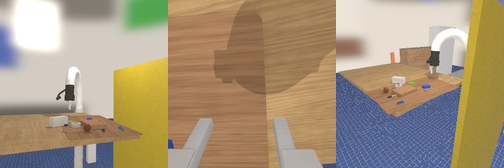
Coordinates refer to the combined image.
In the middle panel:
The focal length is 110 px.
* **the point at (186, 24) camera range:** 12.2 centimeters.
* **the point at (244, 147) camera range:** 22.1 centimeters.
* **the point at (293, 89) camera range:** 15.6 centimeters.
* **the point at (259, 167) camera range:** 25.4 centimeters.
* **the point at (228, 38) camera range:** 12.7 centimeters.
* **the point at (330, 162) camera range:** 23.8 centimeters.
